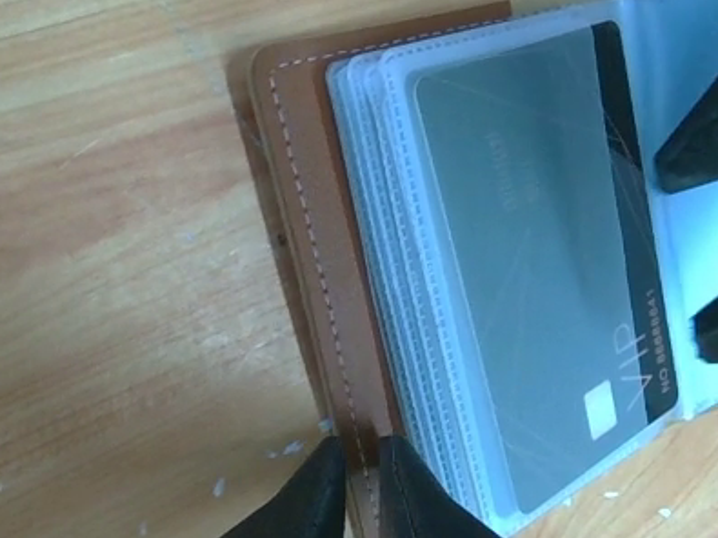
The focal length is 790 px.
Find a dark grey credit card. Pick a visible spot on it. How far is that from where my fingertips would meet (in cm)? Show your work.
Where the fingertips would meet: at (357, 447), depth ≈ 14.9 cm
Dark grey credit card: at (526, 124), depth ≈ 14.5 cm
Ahead = object depth − fingertip depth = 14.5 − 14.9 = -0.4 cm
Right of the fingertips ≈ 3.1 cm
Down from the fingertips ≈ -6.0 cm
Total distance = √(ahead² + right² + down²) = √((-0.4)² + 3.1² + (-6.0)²) = 6.8 cm
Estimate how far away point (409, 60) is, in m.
0.13
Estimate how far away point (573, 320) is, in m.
0.16
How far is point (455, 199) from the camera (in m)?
0.14
